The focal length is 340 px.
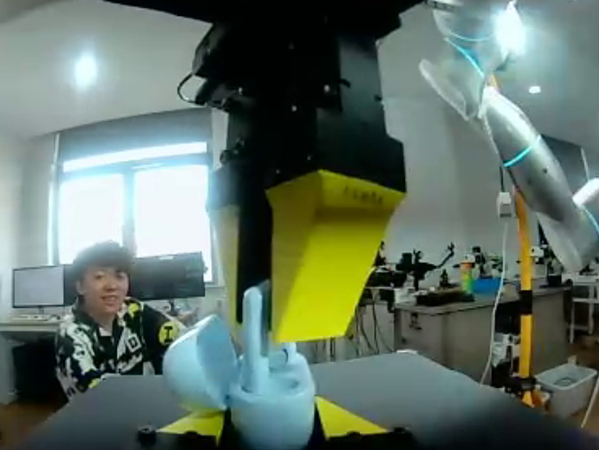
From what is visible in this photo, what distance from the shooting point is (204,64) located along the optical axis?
0.387 ft

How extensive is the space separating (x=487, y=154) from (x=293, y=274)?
11.807 feet

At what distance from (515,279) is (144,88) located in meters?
3.306

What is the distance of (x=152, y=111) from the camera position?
273.4cm

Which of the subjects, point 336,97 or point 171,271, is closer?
point 336,97

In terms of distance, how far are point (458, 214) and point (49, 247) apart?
368.7 centimetres

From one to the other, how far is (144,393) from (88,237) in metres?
2.671

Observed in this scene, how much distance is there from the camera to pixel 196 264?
2.286 metres

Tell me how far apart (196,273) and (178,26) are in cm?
172.3

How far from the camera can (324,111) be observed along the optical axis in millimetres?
66

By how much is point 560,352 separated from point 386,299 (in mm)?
1240

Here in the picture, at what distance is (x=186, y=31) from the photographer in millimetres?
1988

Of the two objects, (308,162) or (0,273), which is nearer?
(308,162)

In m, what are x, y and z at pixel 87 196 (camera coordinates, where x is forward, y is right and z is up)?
(2.702, -1.922, 0.319)

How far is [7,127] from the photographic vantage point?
7.248 feet

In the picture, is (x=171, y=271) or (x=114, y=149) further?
(x=114, y=149)

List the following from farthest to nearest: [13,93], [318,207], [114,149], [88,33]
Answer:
[114,149]
[13,93]
[88,33]
[318,207]

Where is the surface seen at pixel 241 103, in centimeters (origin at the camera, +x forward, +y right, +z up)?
(11.8, -2.0, 4.4)

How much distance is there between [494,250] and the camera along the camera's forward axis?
2870mm

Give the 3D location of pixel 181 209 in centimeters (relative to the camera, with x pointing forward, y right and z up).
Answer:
(281.2, -100.2, 14.8)

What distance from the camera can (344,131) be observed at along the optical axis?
6.7cm

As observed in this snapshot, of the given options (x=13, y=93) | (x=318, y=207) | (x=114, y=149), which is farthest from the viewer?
(x=114, y=149)

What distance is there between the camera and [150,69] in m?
2.251
